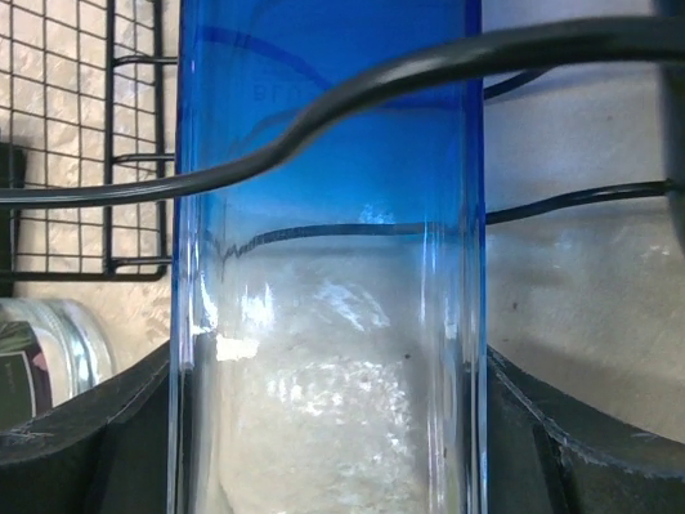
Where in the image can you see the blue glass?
[326, 213]

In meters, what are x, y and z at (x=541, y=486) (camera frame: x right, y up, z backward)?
(0.029, -0.033, -0.080)

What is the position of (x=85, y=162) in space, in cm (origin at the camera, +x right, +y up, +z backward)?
(-12.7, 4.6, -27.5)

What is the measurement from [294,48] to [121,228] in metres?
0.173

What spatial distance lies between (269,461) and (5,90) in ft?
1.012

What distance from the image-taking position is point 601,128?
0.151m

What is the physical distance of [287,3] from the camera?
4.44 inches

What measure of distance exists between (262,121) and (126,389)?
0.057 m

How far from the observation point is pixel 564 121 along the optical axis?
15.6 centimetres

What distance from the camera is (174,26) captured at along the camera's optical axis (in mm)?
242

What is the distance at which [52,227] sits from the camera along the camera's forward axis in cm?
28.8

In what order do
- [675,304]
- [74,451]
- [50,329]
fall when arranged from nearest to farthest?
[74,451]
[675,304]
[50,329]

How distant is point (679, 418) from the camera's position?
0.455 feet

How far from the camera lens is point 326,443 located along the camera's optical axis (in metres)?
0.108

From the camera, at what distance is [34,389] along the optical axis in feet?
0.721

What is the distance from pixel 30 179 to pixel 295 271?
0.252 meters

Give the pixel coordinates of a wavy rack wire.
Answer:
(578, 43)

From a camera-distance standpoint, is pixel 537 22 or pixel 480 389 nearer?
pixel 480 389

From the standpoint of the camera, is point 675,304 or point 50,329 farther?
point 50,329
